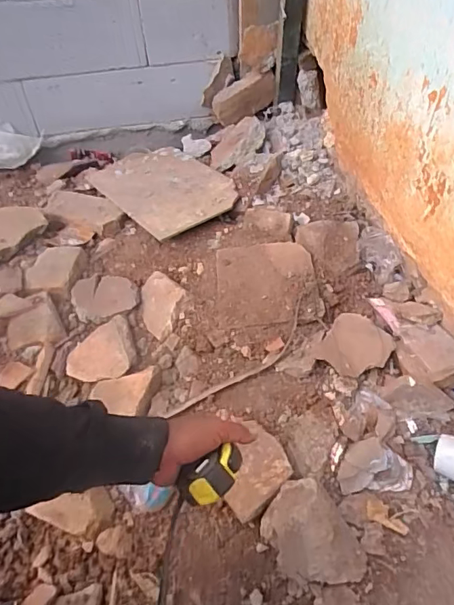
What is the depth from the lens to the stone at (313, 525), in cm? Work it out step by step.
Edges: (259, 534), (356, 535)
Actual span across the line of sight ≈ 13.5 cm
Span in the image = √((356 - 259)² + (535 - 534)²) = 97 px
Focal length ≈ 480 px
Distance from the camera = focal length × actual span / span in the image = 480 × 13.5 / 97 = 66.8 cm
